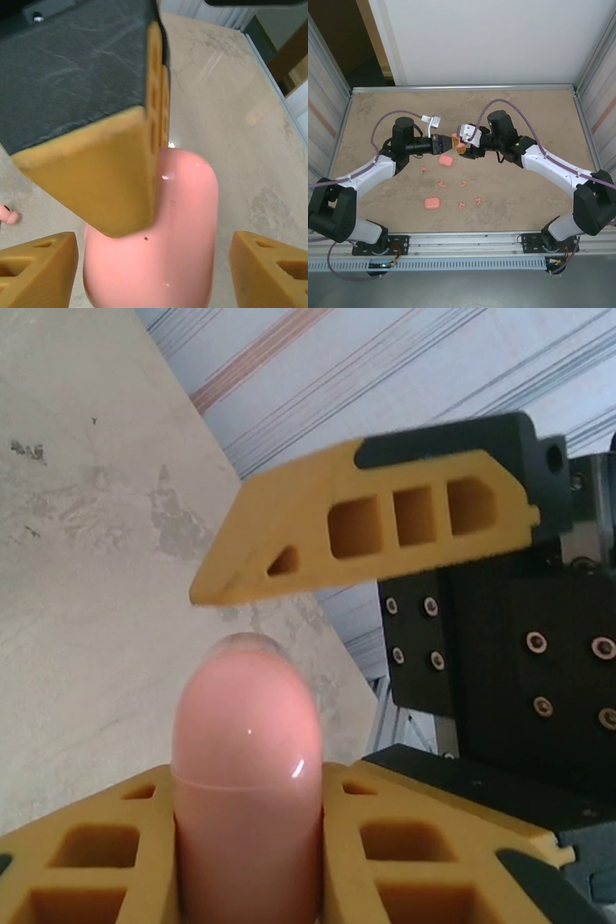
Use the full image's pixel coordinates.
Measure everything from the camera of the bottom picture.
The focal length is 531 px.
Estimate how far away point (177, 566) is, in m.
0.48
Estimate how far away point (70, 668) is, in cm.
33.9
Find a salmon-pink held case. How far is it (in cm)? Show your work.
Position in the image: (245, 735)
Endpoints: (173, 778), (322, 778)
Size in the image = 322 − 173 = 149 px
Physical size ≈ 2.1 cm
Distance from the camera = focal length × physical size / size in the image = 531 × 2.1 / 149 = 7.5 cm
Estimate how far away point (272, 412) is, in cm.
71.4
